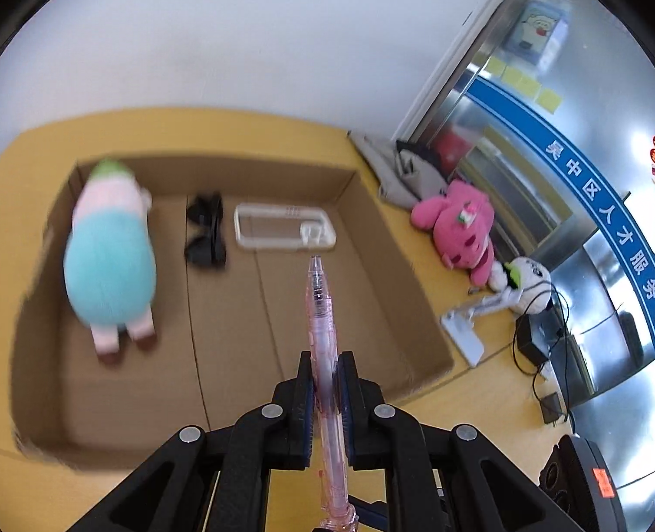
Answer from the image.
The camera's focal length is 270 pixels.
At what distance from the camera does the yellow counter located at <479, 406> appear? Give it in inches.
13.0
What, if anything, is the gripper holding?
A translucent pink pen
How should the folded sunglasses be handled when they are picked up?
Grip them gently by the frame so that the lenses are not scratched or pressed.
Check: the plush toy located at <109, 259> nearer than 10 in to camera? True or false?
true
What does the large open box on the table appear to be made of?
Brown cardboard
Estimate how far the yellow counter located at <479, 406> lies from the cardboard box located at <388, 259> in the physical scene. Give it in inches.
11.0
